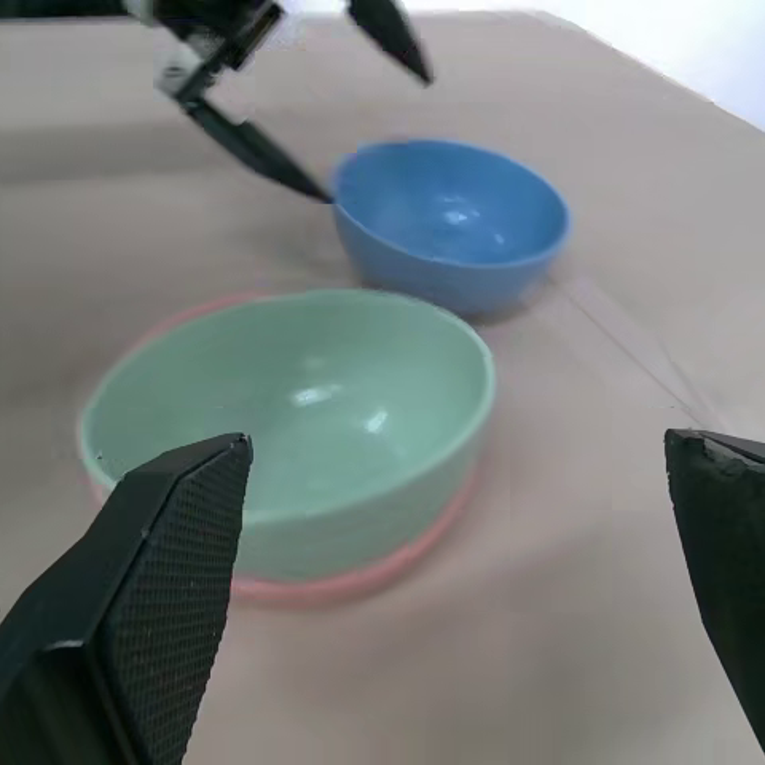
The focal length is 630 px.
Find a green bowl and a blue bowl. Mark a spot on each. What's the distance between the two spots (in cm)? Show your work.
Green bowl: at (360, 391), depth ≈ 27.9 cm
Blue bowl: at (448, 223), depth ≈ 39.3 cm
Offset in the image plane ≈ 11.4 cm
Depth offset = 39.3 - 27.9 = 11.4 cm
Total distance = √(offset in the image plane² + depth offset²) = √(11.4² + 11.4²) = 16.1 cm
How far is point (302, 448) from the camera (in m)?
0.267
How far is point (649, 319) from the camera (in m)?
0.384
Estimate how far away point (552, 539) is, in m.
0.258
